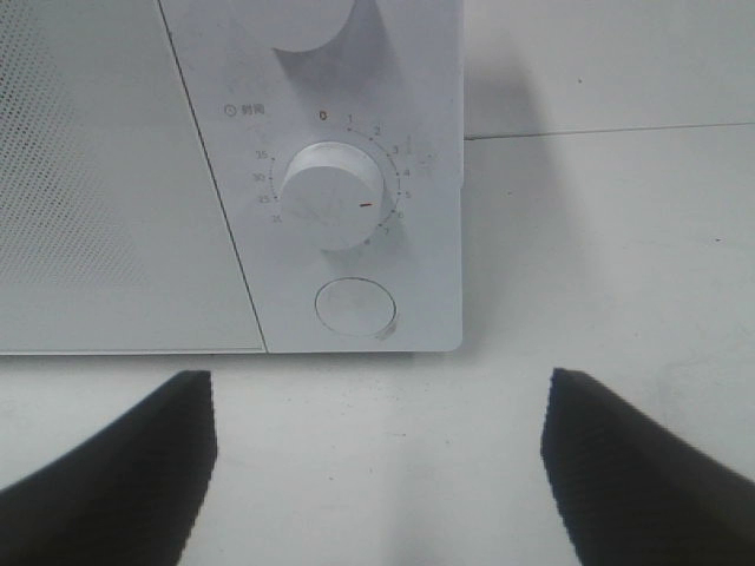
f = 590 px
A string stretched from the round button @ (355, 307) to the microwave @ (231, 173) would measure 3.1 inches.
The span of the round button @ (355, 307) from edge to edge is 1.4 inches.
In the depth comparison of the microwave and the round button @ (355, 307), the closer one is the microwave.
